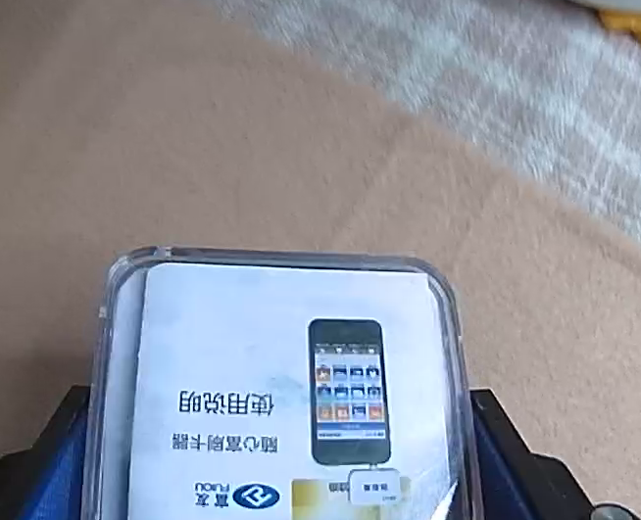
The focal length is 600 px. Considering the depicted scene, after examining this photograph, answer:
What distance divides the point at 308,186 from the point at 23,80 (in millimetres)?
108

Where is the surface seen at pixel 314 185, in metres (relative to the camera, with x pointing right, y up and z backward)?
(-0.002, 0.023, -0.183)

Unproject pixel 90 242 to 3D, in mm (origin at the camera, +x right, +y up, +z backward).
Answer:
(-69, 5, -174)

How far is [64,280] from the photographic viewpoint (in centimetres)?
17.0

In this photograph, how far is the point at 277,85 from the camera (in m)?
0.192

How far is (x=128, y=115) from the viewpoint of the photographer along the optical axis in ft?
0.610

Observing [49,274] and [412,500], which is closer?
[412,500]

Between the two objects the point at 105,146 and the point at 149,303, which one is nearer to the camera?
the point at 149,303

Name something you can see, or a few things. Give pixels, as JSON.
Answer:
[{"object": "clear plastic case", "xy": [281, 433]}]

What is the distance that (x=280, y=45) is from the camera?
0.197 metres

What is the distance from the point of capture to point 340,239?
17.9 cm

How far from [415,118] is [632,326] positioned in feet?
0.325

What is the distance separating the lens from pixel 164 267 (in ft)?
0.358

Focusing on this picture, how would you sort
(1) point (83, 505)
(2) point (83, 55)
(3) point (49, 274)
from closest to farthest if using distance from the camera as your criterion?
(1) point (83, 505)
(3) point (49, 274)
(2) point (83, 55)

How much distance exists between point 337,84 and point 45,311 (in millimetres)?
118

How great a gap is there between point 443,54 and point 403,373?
13.8cm

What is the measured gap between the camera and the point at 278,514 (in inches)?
3.58

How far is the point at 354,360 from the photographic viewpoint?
105mm
